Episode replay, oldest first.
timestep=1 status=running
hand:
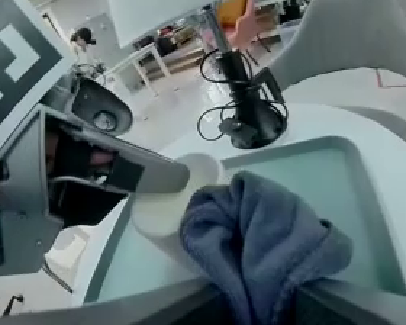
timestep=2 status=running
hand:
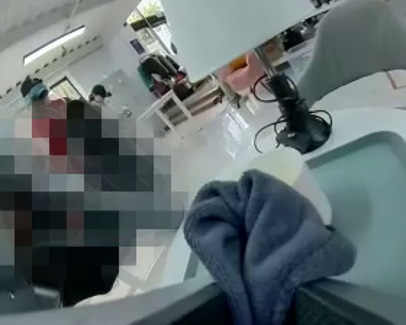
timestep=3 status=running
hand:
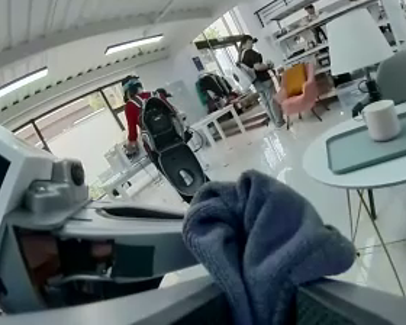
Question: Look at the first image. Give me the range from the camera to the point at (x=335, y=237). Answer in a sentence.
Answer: I'd estimate 86 mm.

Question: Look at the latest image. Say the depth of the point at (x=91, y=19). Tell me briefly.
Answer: Looks like 2928 mm.

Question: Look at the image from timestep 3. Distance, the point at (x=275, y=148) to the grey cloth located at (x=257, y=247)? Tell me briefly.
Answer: Best guess: 2847 mm.

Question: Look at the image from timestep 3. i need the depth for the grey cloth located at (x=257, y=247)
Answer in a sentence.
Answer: Its depth is about 92 mm.

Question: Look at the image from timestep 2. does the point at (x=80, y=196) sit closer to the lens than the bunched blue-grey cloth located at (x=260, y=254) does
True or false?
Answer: false

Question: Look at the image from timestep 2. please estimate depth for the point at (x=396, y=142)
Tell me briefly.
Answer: Looks like 216 mm.

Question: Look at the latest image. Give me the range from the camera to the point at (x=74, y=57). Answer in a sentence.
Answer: I'd say 3607 mm.

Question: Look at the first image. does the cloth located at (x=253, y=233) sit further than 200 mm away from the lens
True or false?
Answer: false

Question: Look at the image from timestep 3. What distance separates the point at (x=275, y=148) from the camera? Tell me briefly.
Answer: Around 2778 mm.

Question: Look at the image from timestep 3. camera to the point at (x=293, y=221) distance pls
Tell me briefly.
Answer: 92 mm, roughly.

